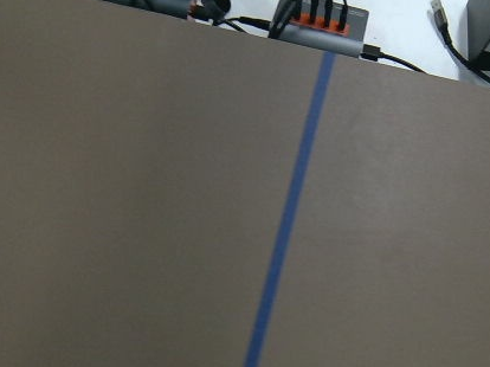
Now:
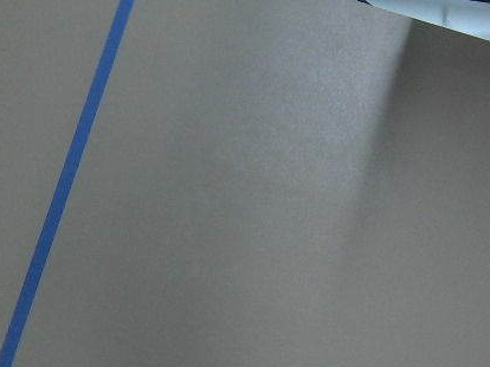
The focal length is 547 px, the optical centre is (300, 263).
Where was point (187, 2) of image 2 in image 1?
[365, 106]
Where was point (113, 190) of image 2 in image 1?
[313, 285]
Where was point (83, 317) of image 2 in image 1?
out of view
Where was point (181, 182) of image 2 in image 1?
[376, 274]
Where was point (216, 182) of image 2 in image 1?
[408, 273]
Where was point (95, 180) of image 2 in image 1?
[296, 277]
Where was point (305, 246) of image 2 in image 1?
out of view
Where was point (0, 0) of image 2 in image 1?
[196, 114]
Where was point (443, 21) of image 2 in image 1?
out of view
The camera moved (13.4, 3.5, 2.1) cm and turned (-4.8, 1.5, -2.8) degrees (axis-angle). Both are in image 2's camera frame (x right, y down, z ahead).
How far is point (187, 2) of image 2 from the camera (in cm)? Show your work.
In image 1: (365, 106)
Lens distortion: small
Corrected for the turn = (365, 106) rotated by (4.8, -1.5, 2.8) degrees = (361, 59)
Shift in x = 361 - 187 = 174 px
Pixels from centre = 361 - 300 = 61 px
Depth = (focal length * move right - pixels from centre * move ahead) / shift = (547 * 13.4 - 61 * 2.1) / 174 = (7329.8 - 128.1) / 174 = 7201.7 / 174 = 41.4 cm
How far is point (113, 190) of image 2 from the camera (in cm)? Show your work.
In image 1: (313, 285)
Lens distortion: small
Corrected for the turn = (313, 285) rotated by (4.8, -1.5, 2.8) degrees = (299, 239)
Shift in x = 299 - 113 = 186 px
Pixels from centre = 299 - 300 = -1 px
Depth = (focal length * move right - pixels from centre * move ahead) / shift = (547 * 13.4 - (-1) * 2.1) / 186 = (7329.8 - (-2.1)) / 186 = 7331.9 / 186 = 39.4 cm
